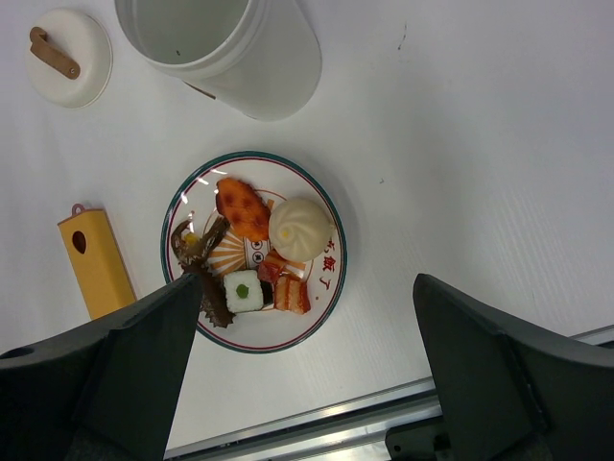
### is the round patterned plate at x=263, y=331 on the gripper's right side
Yes or no?
No.

### How far would the fingers have to move in a straight line to touch the lid? Report lengths in cm. Number only.
43.3

### What lateral offset separates the food at x=299, y=226 from the gripper's fingertips? Report lengths in cm. Number only. Count right as positive.
-0.7

